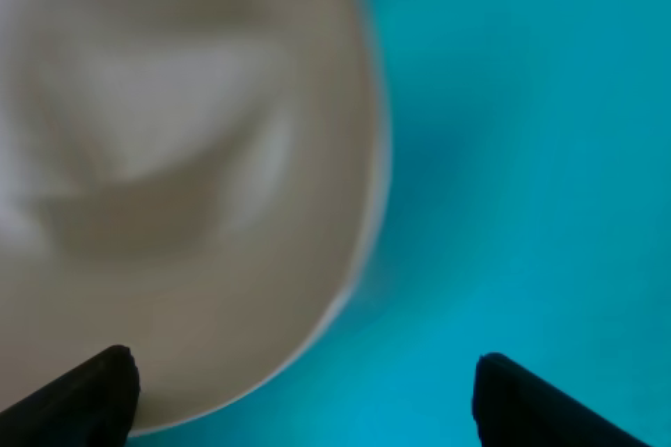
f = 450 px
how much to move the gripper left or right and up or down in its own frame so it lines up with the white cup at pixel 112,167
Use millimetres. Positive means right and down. [-50, -31]
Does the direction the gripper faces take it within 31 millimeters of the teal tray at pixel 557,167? No.
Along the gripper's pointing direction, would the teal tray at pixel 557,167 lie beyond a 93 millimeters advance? No.
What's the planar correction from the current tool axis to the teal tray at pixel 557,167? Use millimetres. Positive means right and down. [70, -28]
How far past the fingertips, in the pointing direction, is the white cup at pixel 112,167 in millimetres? 38
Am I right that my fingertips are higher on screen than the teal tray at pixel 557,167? No.
